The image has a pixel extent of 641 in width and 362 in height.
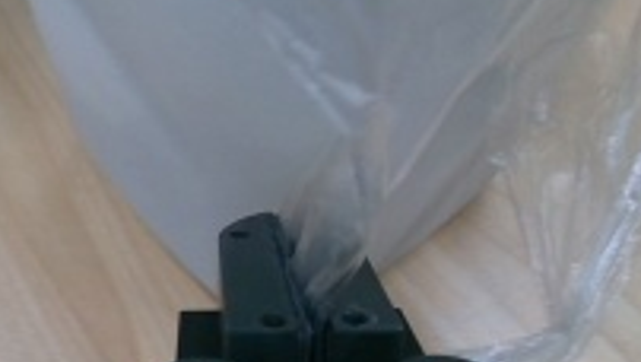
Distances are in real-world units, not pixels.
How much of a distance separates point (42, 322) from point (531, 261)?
133mm

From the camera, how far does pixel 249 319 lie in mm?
81

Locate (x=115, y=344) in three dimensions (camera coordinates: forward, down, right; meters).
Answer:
(0.166, 0.041, -0.052)

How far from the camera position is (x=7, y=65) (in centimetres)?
22.0

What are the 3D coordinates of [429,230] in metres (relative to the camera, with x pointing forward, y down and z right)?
(0.196, 0.014, 0.029)

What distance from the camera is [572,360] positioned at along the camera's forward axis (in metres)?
0.180

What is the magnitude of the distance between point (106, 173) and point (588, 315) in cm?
13.6

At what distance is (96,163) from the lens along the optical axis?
0.196 m

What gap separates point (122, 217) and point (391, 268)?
76 mm

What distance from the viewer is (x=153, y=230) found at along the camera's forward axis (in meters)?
0.185

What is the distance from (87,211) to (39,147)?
0.029 meters

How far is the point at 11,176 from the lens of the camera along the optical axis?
0.193 meters

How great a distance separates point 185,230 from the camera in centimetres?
17.2

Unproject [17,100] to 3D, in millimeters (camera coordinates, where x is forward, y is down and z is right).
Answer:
(211, -26, -97)

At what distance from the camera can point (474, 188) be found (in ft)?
0.665

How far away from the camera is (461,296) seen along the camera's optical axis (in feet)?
0.619

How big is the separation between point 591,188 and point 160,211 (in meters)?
0.124
